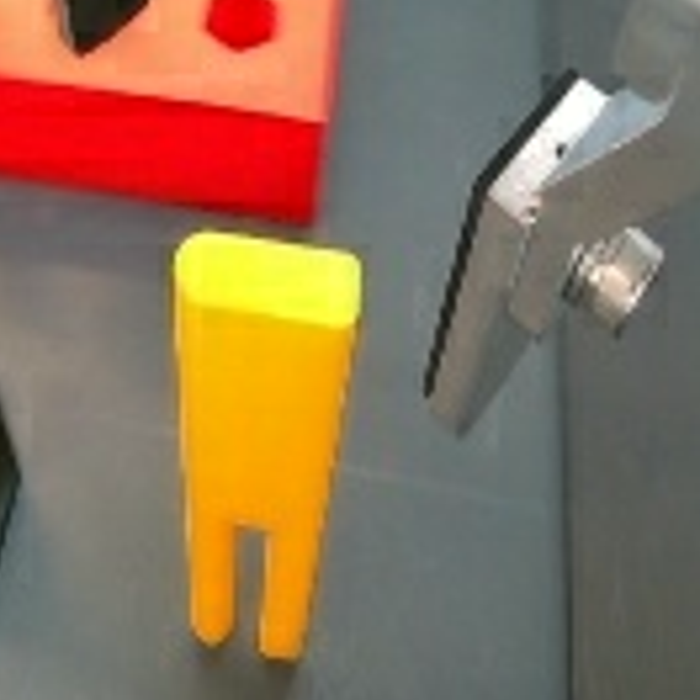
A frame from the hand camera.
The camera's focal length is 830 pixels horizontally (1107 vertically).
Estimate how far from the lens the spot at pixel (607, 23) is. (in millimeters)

Approximately 418 millimeters.

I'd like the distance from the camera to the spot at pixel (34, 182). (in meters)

Approximately 0.372 meters.

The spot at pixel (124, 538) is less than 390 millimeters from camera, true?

Yep.

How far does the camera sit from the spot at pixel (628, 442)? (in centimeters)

Approximately 32.0 centimeters.

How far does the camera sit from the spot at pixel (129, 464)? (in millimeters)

Approximately 318 millimeters.

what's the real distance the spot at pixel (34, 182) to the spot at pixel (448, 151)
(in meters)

Approximately 0.199 meters.

